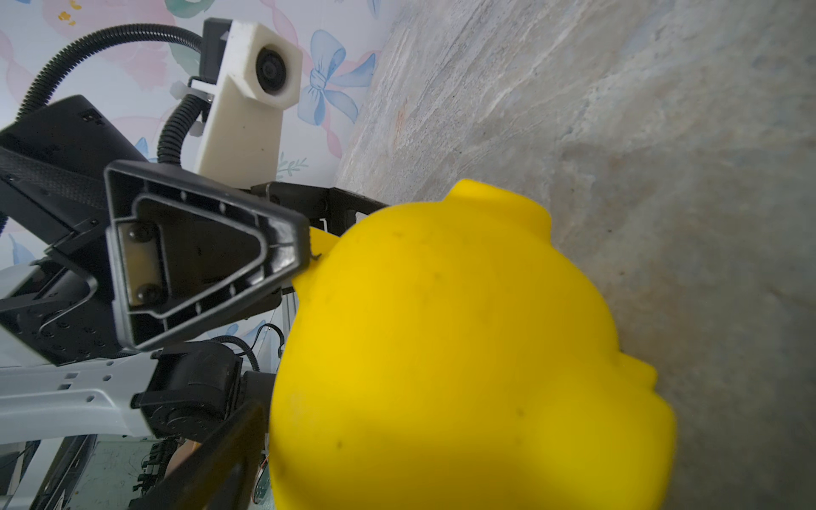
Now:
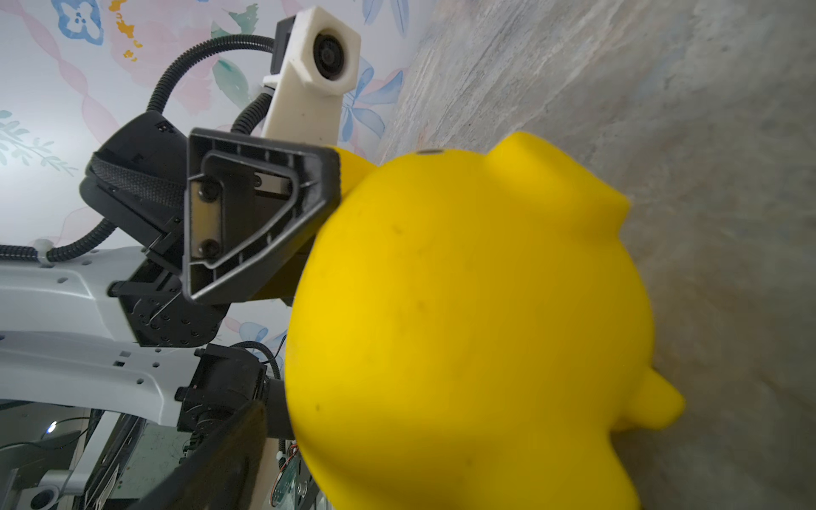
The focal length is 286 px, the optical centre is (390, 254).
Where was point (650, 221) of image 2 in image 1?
[649, 163]
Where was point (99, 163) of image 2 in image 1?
moved
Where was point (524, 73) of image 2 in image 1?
[509, 41]
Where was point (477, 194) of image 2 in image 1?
moved
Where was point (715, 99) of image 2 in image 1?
[707, 43]
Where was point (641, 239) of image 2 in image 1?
[641, 181]
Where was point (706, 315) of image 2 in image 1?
[710, 241]
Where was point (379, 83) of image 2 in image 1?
[351, 64]
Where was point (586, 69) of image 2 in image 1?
[574, 30]
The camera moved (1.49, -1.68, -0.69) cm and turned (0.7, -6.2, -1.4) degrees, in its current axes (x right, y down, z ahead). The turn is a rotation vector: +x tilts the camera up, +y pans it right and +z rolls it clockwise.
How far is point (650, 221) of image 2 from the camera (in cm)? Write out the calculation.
Same point in image 1: (649, 163)
Lens distortion: small
Without the rotation = (649, 163) rotated by (-0.7, 6.2, 1.4) degrees = (713, 164)
Parallax in x = 713 - 650 = 63 px
Pixels from centre = 713 - 390 = 323 px
Depth = (focal length * move right - pixels from centre * move ahead) / parallax = (286 * 1.49 - 323 * (-0.69)) / 63 = (426.14 - (-222.87)) / 63 = 649.01 / 63 = 10.3 cm
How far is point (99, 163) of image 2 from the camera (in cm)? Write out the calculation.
Same point in image 1: it moved, so can't triangulate
Depth ≈ 15.3 cm
